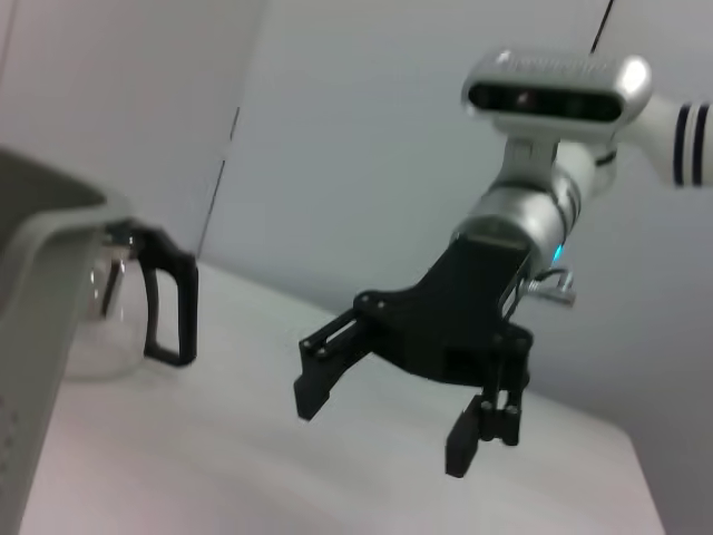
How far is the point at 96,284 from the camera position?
1.712ft

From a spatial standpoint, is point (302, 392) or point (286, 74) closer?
point (302, 392)

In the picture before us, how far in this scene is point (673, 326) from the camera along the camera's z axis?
824 mm

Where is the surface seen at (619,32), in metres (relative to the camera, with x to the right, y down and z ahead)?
(0.306, -0.272, 0.777)

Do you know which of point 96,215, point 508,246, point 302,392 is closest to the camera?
point 96,215

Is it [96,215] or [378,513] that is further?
[378,513]

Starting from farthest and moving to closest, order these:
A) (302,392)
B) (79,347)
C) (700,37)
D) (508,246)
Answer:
(700,37) → (79,347) → (508,246) → (302,392)

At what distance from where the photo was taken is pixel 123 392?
504mm

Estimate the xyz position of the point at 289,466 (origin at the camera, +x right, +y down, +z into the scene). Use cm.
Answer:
(-4.3, 13.7, 48.0)

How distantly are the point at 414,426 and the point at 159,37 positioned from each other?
0.45 m

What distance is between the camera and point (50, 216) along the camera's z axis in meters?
0.20

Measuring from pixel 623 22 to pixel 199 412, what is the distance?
63.1cm

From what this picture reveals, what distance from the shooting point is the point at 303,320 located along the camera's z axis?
0.80m

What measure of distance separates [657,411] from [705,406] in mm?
55

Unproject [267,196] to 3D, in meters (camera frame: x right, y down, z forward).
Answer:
(-0.107, -0.100, 0.892)

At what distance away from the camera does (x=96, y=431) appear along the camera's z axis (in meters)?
0.45

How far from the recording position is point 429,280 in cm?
37.8

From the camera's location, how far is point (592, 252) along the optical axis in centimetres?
82.7

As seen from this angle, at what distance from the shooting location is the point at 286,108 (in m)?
0.86

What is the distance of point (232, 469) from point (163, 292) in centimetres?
29.7

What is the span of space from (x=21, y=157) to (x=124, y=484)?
0.21 m

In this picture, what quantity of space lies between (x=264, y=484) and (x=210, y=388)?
0.13 metres

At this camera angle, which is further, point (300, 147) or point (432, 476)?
point (300, 147)
